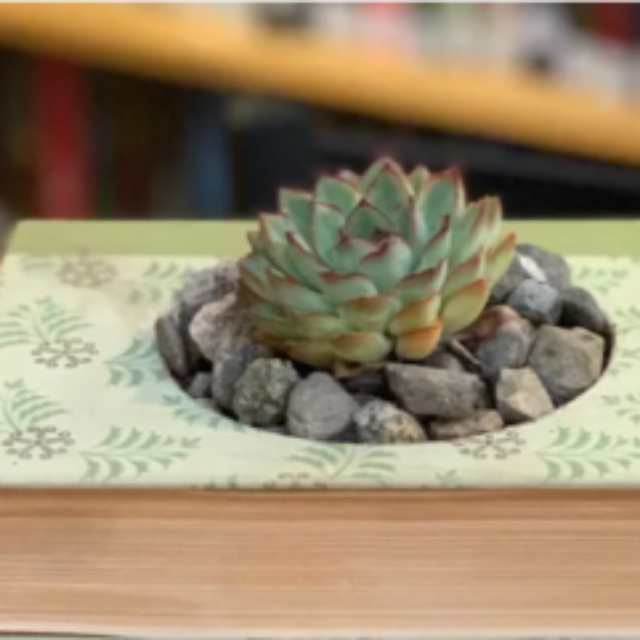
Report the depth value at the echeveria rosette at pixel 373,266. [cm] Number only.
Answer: 67.4
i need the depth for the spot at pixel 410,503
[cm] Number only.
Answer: 65.7
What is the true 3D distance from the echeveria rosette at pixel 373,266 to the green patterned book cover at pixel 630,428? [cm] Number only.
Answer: 7.0
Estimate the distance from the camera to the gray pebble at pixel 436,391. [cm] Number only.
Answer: 68.0
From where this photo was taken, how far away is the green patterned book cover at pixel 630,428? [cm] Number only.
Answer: 67.4
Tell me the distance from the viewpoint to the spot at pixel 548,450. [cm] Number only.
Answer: 66.4
